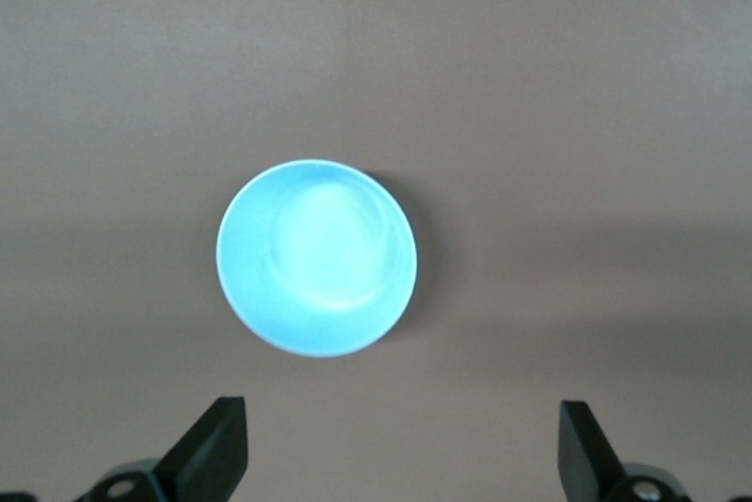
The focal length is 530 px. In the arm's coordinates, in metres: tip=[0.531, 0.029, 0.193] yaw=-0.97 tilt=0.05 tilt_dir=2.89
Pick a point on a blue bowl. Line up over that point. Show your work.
Blue bowl: at (316, 256)
Spot straight below the gripper: (435, 264)
Offset right in the picture ≈ -0.079 m
Offset up in the picture ≈ 0.007 m
Picture right, in the arm's axes = (cos(yaw), sin(yaw)) = (cos(-0.97), sin(-0.97)) = (0.565, -0.825)
Picture up, in the arm's axes = (-sin(yaw), cos(yaw)) = (0.825, 0.565)
Move = offset right * picture right + offset up * picture up = -0.079 * (0.565, -0.825) + 0.007 * (0.825, 0.565) = (-0.039, 0.069) m
Target = tip + move = (0.531, 0.029) + (-0.039, 0.069) = (0.492, 0.098) m
Length of the move = sqrt((-0.039)^2 + 0.069^2) = 0.079 m
Already lined up (within 0.02 m)? 0.079 >= 0.02, so no
